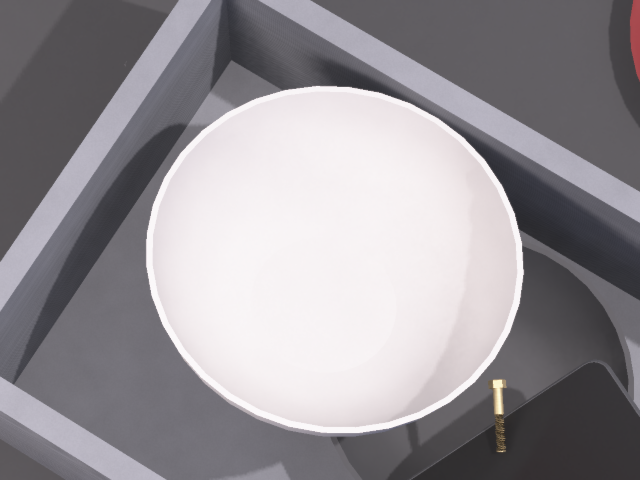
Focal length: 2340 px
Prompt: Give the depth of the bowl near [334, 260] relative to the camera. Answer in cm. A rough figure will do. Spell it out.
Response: One hundred twenty-two centimetres

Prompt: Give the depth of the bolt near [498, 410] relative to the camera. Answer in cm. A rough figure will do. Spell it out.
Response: One hundred seventeen centimetres

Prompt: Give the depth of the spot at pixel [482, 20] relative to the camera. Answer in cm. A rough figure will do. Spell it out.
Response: One hundred thirty-two centimetres

